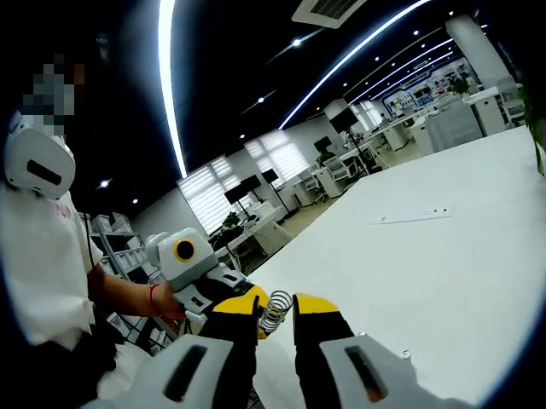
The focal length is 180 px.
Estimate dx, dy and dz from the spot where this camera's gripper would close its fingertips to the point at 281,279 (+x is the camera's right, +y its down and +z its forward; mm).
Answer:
(16, 182, 491)

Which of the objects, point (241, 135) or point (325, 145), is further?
point (325, 145)

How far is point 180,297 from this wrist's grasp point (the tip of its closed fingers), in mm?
134

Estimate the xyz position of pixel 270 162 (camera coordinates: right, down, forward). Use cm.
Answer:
(-17.2, -150.1, 536.5)

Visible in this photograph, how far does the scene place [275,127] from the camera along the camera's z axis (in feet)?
18.00

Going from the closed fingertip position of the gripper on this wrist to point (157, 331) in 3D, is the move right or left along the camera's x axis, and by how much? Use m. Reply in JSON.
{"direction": "left", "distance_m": 1.395}

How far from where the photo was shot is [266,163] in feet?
17.43

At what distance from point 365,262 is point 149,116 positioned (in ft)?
10.35

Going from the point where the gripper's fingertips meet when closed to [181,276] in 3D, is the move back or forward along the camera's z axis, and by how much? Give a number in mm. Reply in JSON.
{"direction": "forward", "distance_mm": 63}

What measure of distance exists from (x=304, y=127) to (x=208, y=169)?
365.7cm

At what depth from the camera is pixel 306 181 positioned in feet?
15.51

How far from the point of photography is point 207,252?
219 millimetres

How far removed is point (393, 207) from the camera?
21.82 inches

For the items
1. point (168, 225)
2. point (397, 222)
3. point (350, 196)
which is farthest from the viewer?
point (168, 225)

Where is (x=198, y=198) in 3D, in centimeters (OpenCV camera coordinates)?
(-208.5, -33.0, 448.5)

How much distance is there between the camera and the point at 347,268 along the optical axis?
445mm

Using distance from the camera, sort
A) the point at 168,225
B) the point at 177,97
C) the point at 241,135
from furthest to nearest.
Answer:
the point at 241,135 → the point at 168,225 → the point at 177,97

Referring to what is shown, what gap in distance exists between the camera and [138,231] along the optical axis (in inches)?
147.01

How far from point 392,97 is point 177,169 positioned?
8020 millimetres

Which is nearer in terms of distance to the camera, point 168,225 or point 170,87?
point 170,87

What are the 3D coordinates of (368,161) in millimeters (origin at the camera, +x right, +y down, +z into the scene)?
(2117, -1154, 3667)

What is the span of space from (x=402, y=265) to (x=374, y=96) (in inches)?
309.34

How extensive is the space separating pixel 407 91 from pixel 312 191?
5616mm

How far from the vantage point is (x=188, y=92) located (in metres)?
2.17

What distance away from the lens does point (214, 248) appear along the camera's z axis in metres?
2.29

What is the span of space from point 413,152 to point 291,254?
4258 mm
